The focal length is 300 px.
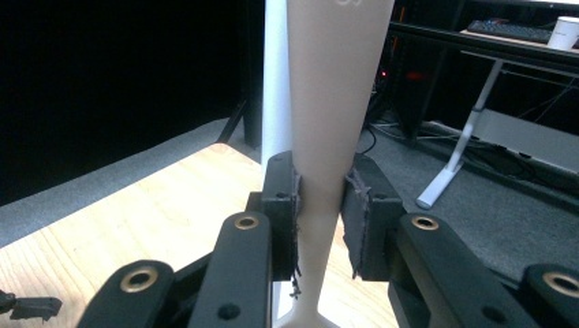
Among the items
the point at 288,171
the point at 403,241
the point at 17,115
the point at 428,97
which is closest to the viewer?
the point at 403,241

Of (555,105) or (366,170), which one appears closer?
(366,170)

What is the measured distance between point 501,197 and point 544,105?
494 millimetres

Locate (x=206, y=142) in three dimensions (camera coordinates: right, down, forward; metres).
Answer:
(-0.457, -0.116, 1.654)

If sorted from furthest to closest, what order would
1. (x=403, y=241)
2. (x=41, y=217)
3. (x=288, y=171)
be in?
(x=41, y=217)
(x=288, y=171)
(x=403, y=241)

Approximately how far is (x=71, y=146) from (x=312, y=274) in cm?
139.3

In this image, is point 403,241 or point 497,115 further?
point 497,115

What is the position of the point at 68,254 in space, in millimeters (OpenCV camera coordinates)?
(-319, 132, 427)

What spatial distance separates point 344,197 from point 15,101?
52.50 inches

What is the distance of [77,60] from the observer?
1.085m

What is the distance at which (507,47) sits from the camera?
78.3 cm

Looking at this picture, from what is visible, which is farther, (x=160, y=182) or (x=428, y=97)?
(x=428, y=97)

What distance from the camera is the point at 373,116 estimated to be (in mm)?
2054

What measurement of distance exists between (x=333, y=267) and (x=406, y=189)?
1.200m

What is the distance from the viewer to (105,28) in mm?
1109

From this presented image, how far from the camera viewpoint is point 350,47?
6.3 cm

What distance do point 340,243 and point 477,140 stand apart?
71.57 inches

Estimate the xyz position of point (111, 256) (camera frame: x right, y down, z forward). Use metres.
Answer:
(-0.258, 0.135, 0.428)

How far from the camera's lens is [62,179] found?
1213mm

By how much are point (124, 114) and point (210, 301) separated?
145.6 cm

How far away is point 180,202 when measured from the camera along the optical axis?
522mm

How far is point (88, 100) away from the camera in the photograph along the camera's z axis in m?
1.166

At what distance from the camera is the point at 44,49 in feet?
3.285
